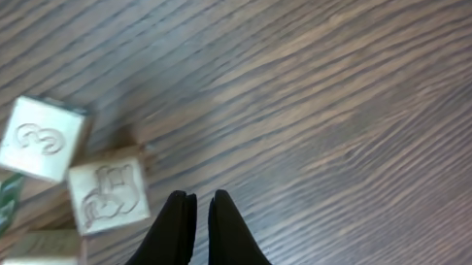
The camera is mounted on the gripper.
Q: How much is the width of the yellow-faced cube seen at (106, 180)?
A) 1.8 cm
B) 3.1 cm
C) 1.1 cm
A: B) 3.1 cm
